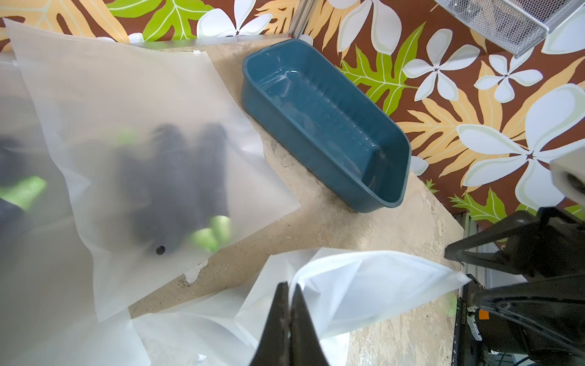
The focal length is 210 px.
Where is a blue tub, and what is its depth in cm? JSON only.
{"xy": [316, 110], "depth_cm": 48.4}
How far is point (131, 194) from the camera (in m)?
0.21
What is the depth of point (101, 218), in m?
0.19
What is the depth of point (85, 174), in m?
0.20
